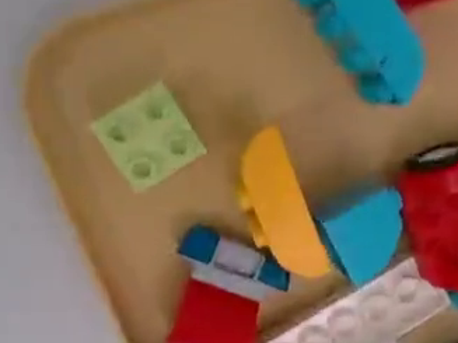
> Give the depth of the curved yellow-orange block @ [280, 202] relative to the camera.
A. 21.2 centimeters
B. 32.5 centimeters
A. 21.2 centimeters
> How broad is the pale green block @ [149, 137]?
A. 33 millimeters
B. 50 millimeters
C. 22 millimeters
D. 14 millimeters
A. 33 millimeters
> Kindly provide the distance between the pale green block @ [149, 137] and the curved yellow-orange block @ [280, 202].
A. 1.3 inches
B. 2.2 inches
B. 2.2 inches
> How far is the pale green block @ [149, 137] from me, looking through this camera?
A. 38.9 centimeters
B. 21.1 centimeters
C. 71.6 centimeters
B. 21.1 centimeters
